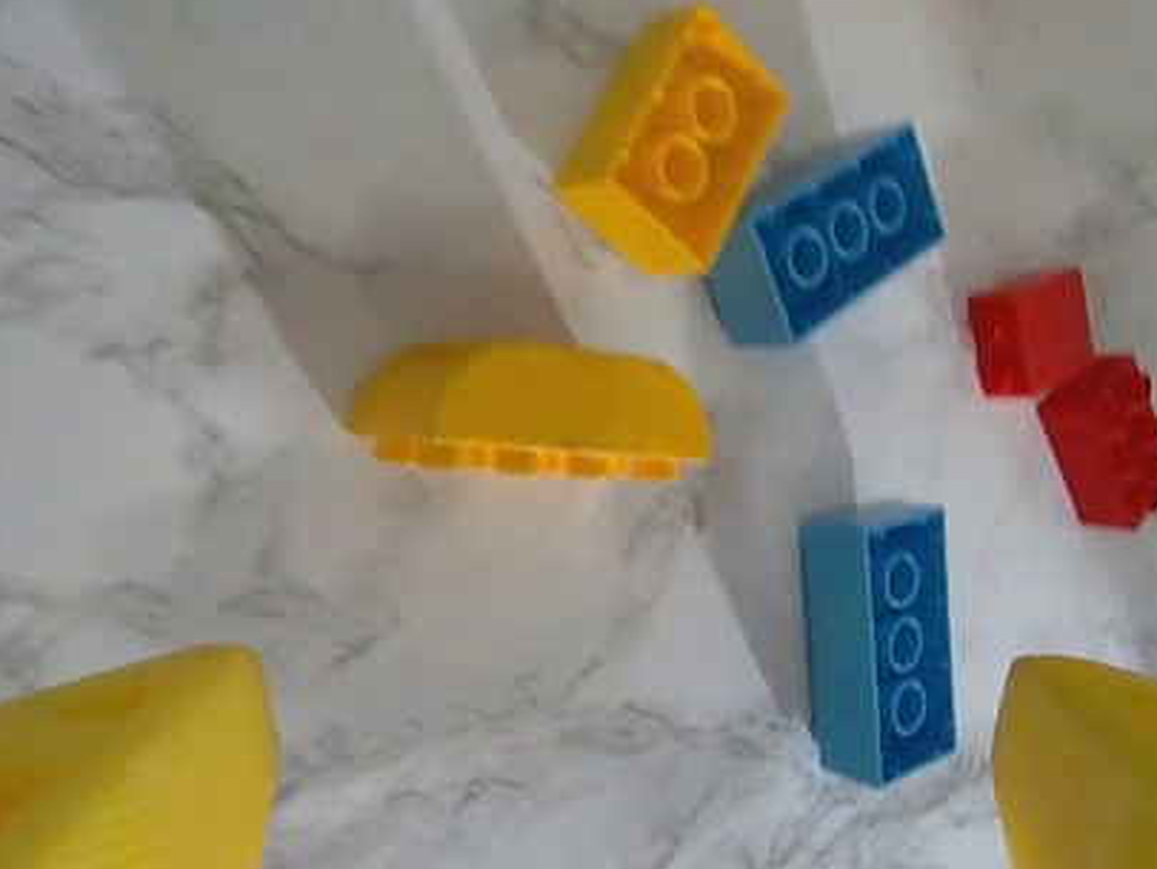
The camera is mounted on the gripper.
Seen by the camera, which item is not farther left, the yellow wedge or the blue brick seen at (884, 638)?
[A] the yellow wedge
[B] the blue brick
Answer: [B] the blue brick
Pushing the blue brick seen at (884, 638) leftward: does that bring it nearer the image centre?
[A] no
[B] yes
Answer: [B] yes
